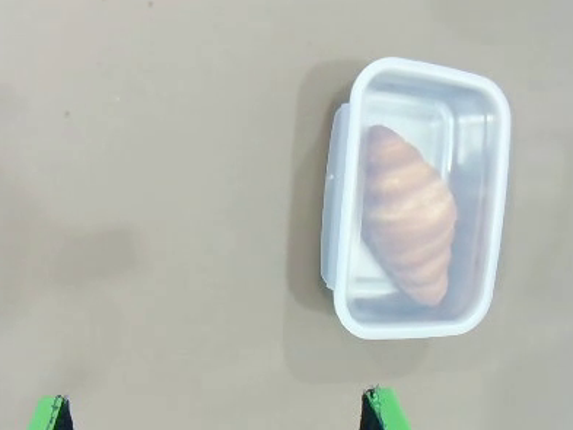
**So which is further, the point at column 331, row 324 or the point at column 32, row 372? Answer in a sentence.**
Depth comparison of the point at column 331, row 324 and the point at column 32, row 372: the farther is the point at column 331, row 324.

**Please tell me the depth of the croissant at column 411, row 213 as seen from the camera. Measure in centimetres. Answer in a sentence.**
The depth of the croissant at column 411, row 213 is 42.8 centimetres.

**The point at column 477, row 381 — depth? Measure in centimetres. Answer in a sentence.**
Judging by eye, the point at column 477, row 381 is 47.6 centimetres from the camera.

